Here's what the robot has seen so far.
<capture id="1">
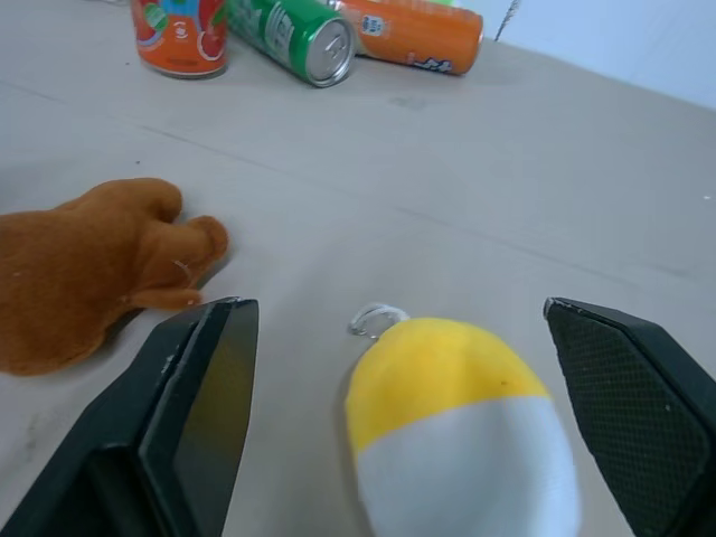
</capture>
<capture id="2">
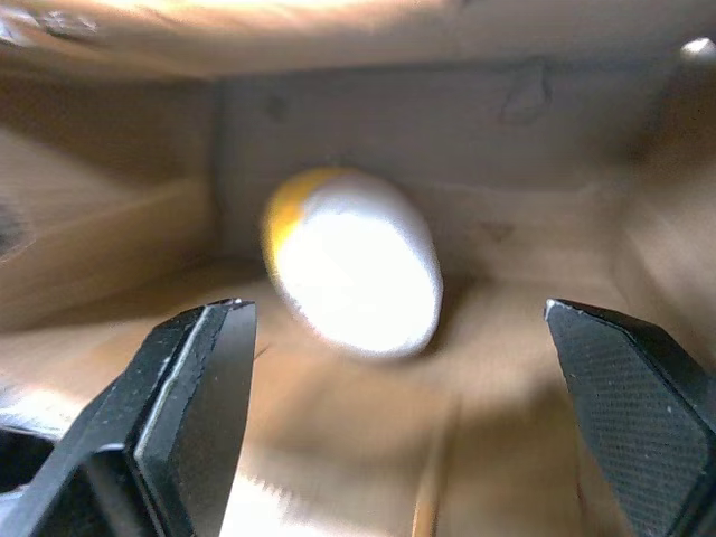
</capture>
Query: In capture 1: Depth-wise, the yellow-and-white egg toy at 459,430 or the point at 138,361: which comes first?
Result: The point at 138,361.
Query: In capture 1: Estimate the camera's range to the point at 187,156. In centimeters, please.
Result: 28 cm.
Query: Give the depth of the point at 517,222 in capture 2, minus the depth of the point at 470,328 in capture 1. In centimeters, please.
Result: 4 cm.
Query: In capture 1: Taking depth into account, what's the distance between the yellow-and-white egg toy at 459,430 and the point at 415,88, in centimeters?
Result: 35 cm.
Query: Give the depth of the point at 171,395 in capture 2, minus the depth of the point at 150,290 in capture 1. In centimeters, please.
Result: -11 cm.
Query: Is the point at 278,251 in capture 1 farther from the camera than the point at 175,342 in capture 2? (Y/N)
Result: Y.
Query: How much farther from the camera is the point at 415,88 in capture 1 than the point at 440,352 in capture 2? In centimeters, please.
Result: 24 cm.
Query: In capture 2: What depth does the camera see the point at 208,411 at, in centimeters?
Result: 7 cm.
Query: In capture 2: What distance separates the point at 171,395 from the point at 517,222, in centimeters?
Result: 17 cm.
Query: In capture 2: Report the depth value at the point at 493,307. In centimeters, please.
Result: 19 cm.
